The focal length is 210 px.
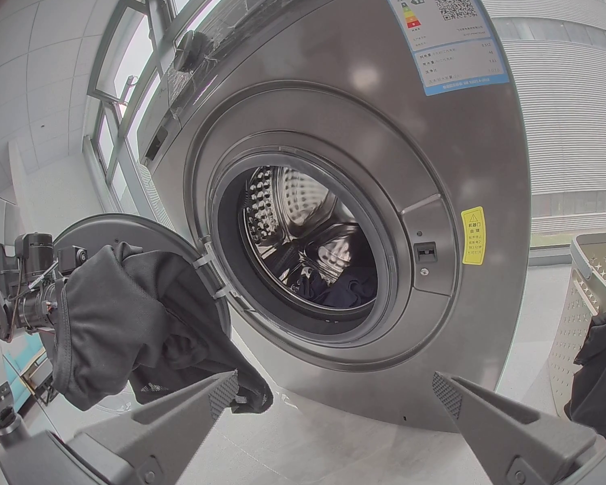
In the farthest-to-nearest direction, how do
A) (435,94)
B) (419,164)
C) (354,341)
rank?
(354,341)
(419,164)
(435,94)

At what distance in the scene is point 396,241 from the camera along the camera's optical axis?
0.658ft

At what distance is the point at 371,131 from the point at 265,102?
121mm

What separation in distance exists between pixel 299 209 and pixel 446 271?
0.479 m

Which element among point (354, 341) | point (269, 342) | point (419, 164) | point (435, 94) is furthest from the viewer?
point (269, 342)

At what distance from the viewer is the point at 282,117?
0.210 metres

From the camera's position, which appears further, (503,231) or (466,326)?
(466,326)

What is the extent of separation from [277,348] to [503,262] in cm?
45.5

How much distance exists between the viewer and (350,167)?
0.198 metres

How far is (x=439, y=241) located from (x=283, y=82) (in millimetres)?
215

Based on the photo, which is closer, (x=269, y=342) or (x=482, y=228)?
(x=482, y=228)

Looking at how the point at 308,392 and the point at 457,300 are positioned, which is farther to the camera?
the point at 308,392

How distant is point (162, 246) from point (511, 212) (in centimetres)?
49.4

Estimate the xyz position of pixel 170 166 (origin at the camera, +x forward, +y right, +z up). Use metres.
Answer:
(0.352, -0.244, 0.144)

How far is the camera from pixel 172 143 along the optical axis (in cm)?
31.9

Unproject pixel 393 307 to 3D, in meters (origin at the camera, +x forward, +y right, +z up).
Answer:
(0.234, 0.110, -0.079)

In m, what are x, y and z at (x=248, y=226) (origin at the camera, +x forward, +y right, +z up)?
(0.442, -0.115, 0.035)

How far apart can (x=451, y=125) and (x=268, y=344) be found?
51.6 centimetres

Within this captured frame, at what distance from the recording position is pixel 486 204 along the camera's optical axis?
0.133 m

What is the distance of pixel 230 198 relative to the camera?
339mm

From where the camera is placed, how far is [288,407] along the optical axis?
529mm

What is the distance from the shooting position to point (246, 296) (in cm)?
41.0

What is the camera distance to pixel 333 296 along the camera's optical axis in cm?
44.9
